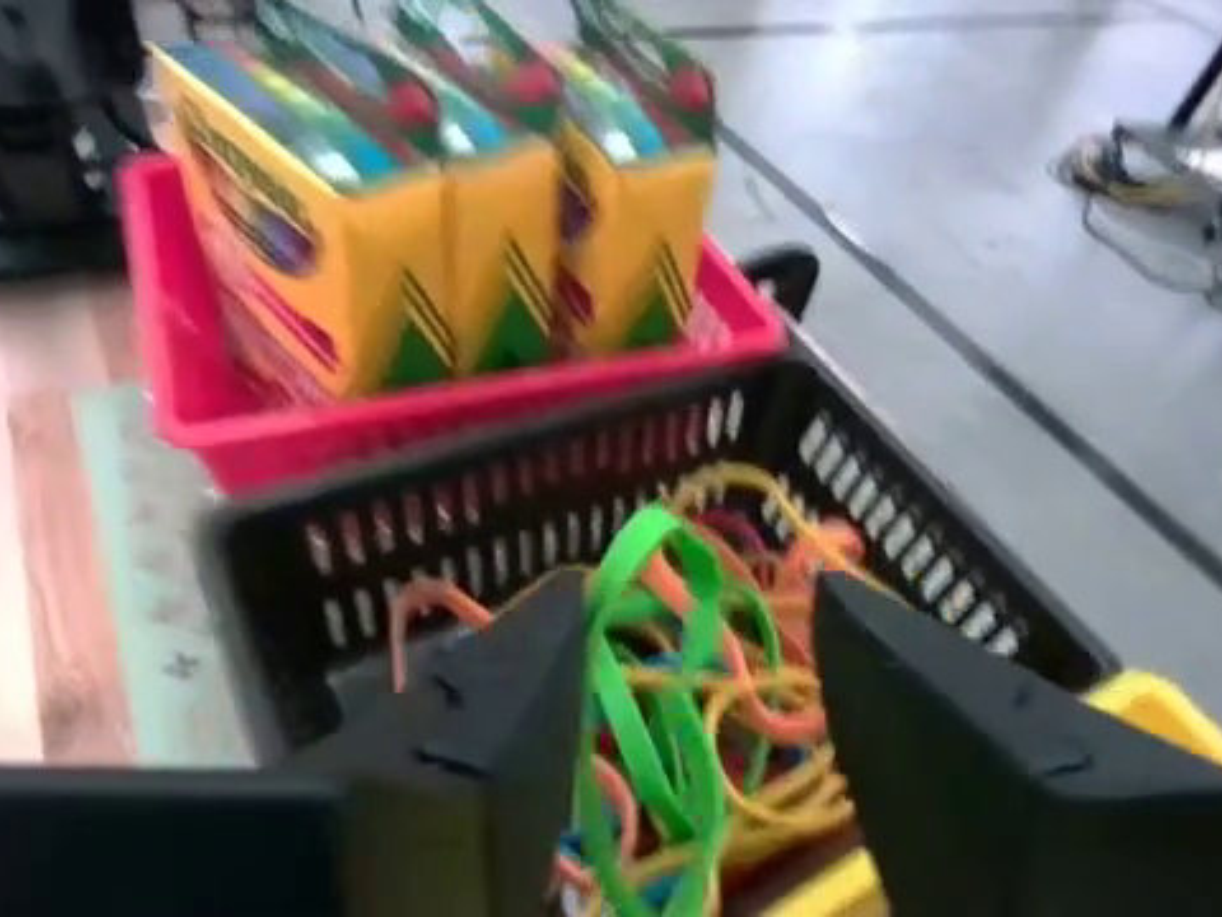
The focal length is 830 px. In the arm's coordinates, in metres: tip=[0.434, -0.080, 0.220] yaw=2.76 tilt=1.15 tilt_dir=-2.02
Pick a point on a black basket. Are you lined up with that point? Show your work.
Black basket: at (877, 520)
Going straight down, the gripper lands at: (625, 813)
Gap right in the image ≈ 0.063 m
Gap up in the image ≈ 0.072 m
Image right, in the arm's axes = (cos(yaw), sin(yaw)) = (cos(2.76), sin(2.76)) = (-0.928, 0.372)
Image up, in the arm's axes = (-sin(yaw), cos(yaw)) = (-0.372, -0.928)
Move = gap right · image right + gap up · image up = 0.063 · (-0.928, 0.372) + 0.072 · (-0.372, -0.928) = (-0.085, -0.043) m
New position = tip + move = (0.434, -0.080) + (-0.085, -0.043) = (0.349, -0.123) m
Length of the move = √((-0.085)² + (-0.043)²) = 0.095 m
Lined up (within 0.02 m)? 0.095 ≥ 0.02, so no
